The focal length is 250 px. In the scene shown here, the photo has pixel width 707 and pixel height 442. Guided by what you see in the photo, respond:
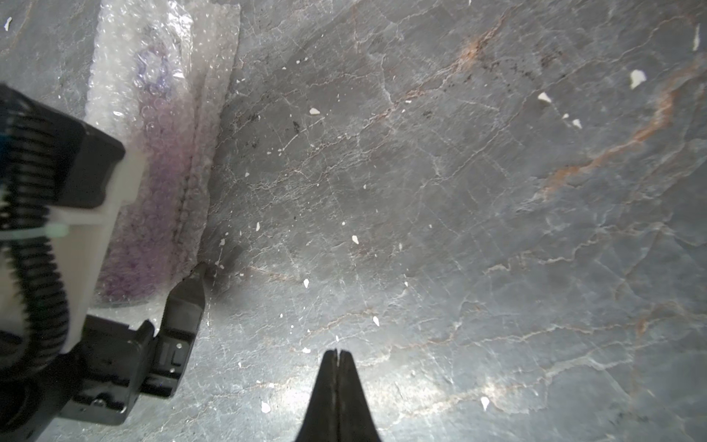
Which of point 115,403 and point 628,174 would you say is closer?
point 115,403

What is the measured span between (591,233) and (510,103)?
9.1 cm

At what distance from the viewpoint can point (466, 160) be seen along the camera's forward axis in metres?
0.171

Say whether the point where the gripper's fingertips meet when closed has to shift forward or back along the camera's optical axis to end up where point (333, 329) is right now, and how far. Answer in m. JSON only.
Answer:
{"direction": "forward", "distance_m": 0.091}

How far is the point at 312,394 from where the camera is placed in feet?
0.233

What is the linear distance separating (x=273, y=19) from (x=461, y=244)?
9.51 inches

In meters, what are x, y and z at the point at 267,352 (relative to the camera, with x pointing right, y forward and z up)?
(-0.059, 0.199, -0.098)

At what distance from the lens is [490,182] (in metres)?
0.166

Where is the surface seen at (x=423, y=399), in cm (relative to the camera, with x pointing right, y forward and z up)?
(5.5, 16.6, -11.1)

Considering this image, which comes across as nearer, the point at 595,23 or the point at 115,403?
the point at 115,403

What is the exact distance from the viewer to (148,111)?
0.196 m

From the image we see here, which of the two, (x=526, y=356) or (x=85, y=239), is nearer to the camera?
(x=85, y=239)

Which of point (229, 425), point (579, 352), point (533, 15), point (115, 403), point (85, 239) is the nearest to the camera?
point (85, 239)

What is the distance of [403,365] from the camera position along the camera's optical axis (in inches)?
6.73

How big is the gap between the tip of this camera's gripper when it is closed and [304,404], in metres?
0.124

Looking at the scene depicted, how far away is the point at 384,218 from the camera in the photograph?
183 mm

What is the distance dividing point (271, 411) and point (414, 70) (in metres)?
0.269

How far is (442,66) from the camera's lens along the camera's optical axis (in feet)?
0.594

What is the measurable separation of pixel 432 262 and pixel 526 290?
57 millimetres

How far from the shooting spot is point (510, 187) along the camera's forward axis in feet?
0.534

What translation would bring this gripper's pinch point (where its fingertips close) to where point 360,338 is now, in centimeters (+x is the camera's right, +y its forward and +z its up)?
(1.3, 8.5, -2.9)

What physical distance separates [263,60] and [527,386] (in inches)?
11.96

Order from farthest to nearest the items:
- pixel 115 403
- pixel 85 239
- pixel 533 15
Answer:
1. pixel 533 15
2. pixel 115 403
3. pixel 85 239

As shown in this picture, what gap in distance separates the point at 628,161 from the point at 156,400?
1.287 feet

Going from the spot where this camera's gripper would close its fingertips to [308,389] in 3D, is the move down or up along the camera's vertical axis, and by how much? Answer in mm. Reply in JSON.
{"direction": "down", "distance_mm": 68}

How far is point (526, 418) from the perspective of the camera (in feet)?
0.493

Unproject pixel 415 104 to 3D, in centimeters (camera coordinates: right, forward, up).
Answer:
(5.5, 18.4, 8.1)
